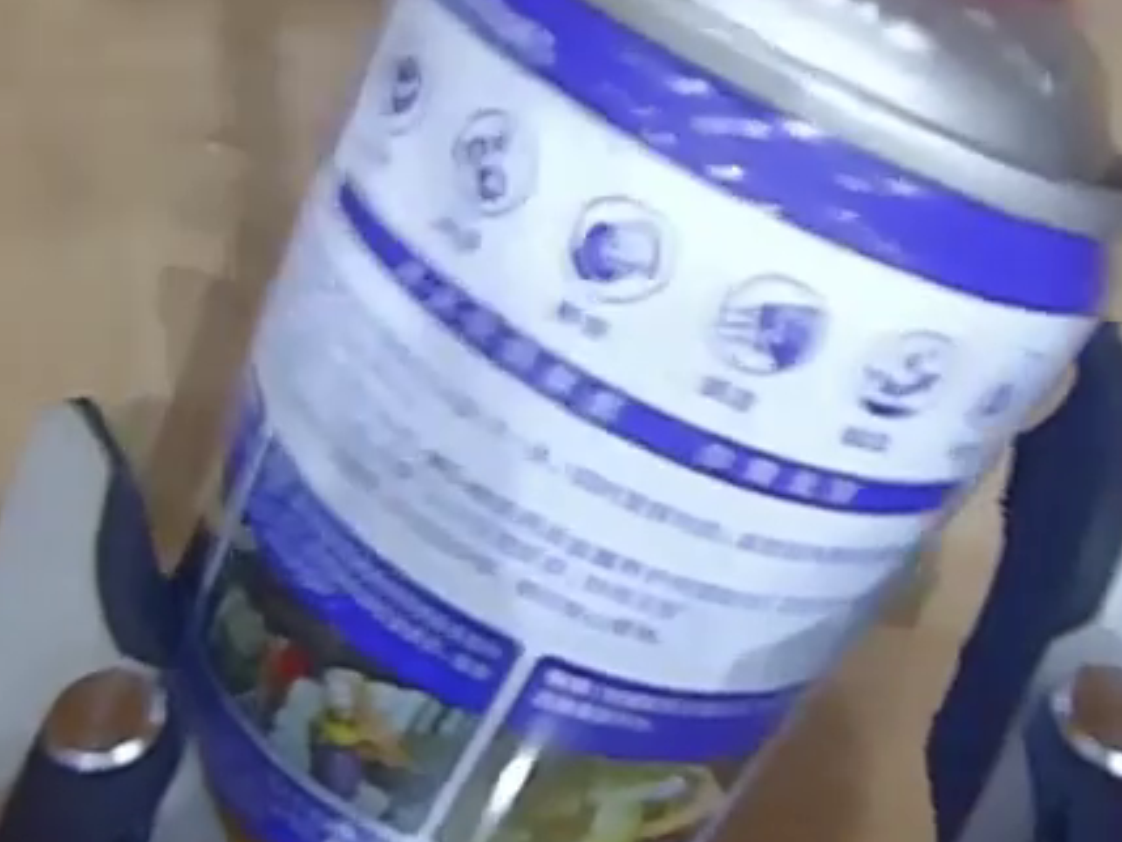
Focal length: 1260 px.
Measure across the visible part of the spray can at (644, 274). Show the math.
Actual size ≈ 4.9 cm
Edge pixels: (369, 64), (947, 506)
Size in pixels = √((947 − 369)² + (506 − 64)²) = 728 px
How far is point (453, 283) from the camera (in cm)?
7.7
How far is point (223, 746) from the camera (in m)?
0.095
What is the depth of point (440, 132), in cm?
7.7
